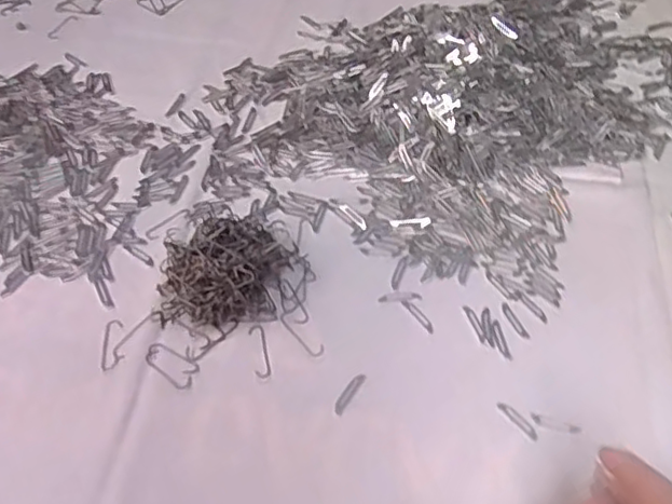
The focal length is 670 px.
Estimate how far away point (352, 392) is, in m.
0.48
